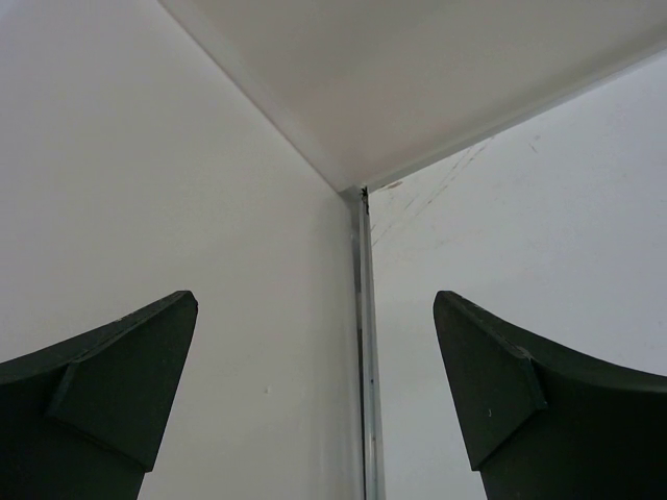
(1) How far does the camera sit from pixel [543, 177]?
Solution: About 58.9 centimeters.
(2) 110 centimeters — is pixel [406, 433] closer than that to the camera?
Solution: Yes.
(3) depth of pixel [633, 248]
Solution: Somewhere near 47.1 centimeters.
(4) From this vantage point, how far off is pixel [167, 384]?
Solution: 12.1 centimeters or so.
(5) Tell me the distance between pixel [633, 248] and pixel [167, 384].
Solution: Roughly 53.2 centimeters in a straight line.
(6) How far away does pixel [473, 138] sit from the point where this was shot?
Solution: That's 71.2 centimeters.
(7) camera to pixel [606, 188] longer than camera to pixel [650, 366]?
Solution: Yes.
(8) Distance between pixel [543, 177] and pixel [650, 366] please
Solution: Straight line: 29.0 centimeters.
